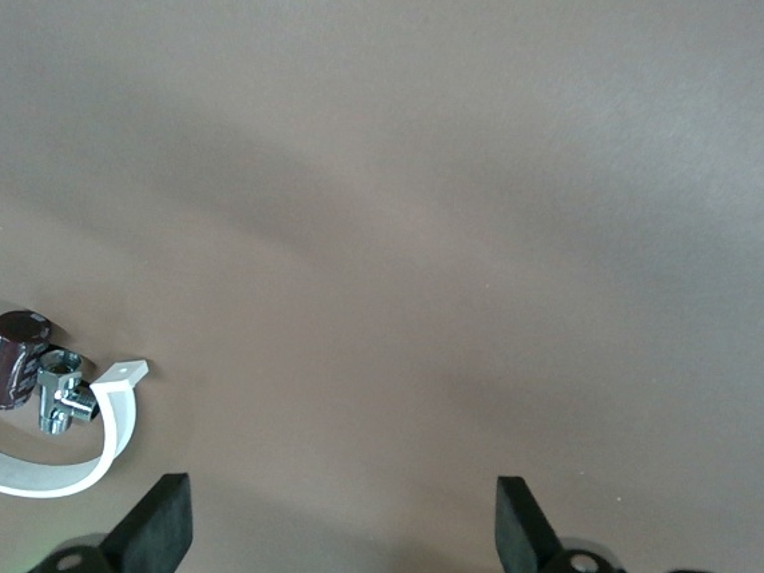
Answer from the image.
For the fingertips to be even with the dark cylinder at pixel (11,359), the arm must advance 14.3 cm.
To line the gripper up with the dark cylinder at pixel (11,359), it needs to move 20.7 cm left.
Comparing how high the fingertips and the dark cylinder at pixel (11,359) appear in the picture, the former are lower.
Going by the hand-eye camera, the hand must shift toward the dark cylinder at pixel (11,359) up.
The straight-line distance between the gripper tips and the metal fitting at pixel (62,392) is 24.5 cm.
